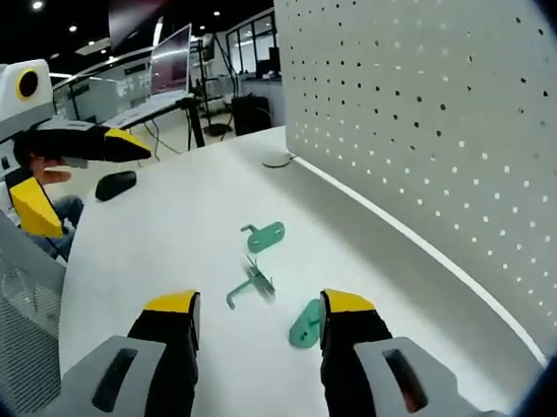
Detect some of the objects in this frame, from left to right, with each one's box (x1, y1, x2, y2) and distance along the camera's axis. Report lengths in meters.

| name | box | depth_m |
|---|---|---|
| black computer mouse | [96, 171, 136, 201] | 0.348 |
| laptop | [103, 24, 192, 129] | 0.605 |
| large display screen | [151, 24, 191, 95] | 0.596 |
| green pegboard hook | [226, 257, 275, 309] | 0.184 |
| green pegboard hook | [241, 221, 285, 254] | 0.217 |
| green pegboard hook | [289, 299, 321, 349] | 0.139 |

